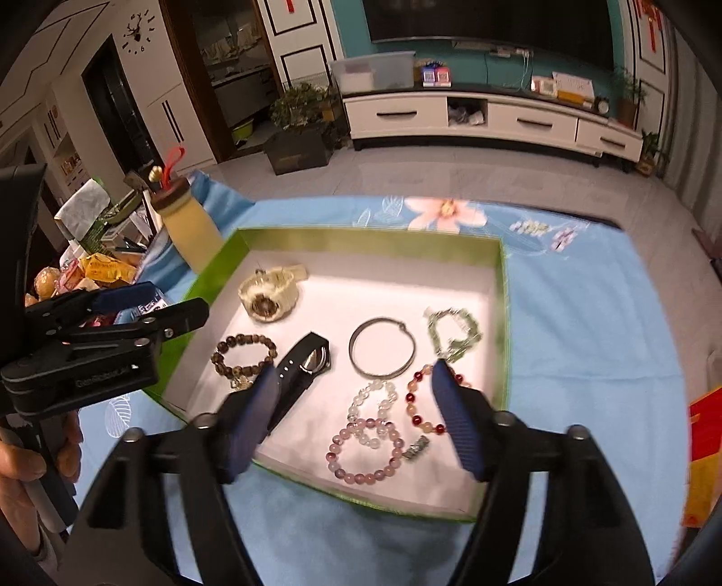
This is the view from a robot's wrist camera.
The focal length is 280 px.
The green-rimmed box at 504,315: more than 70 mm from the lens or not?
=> Yes.
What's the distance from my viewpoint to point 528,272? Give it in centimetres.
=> Measured from the camera, point 528,272 is 26.4 cm away.
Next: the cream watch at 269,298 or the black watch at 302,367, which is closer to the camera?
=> Of the cream watch at 269,298 and the black watch at 302,367, the one in front from the camera's view is the black watch.
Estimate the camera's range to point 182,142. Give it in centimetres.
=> The z-distance from the camera to point 182,142 is 205.1 cm.
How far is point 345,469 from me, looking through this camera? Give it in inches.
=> The camera sees point 345,469 at a depth of 7.0 in.
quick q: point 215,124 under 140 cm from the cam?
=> No.
